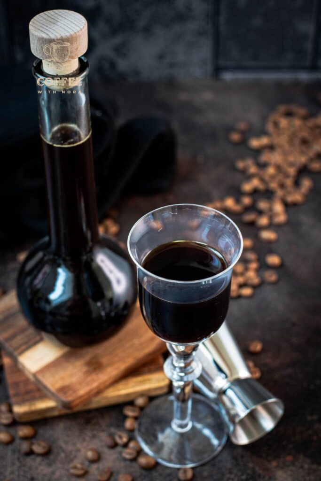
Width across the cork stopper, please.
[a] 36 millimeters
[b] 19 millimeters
[a] 36 millimeters
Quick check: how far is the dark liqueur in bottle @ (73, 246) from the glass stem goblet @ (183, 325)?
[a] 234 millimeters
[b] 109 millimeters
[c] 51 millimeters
[b] 109 millimeters
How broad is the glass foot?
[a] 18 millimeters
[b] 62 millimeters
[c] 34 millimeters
[b] 62 millimeters
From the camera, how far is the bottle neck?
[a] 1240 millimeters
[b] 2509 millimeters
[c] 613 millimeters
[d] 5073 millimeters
[c] 613 millimeters
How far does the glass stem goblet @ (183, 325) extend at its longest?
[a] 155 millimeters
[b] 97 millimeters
[a] 155 millimeters
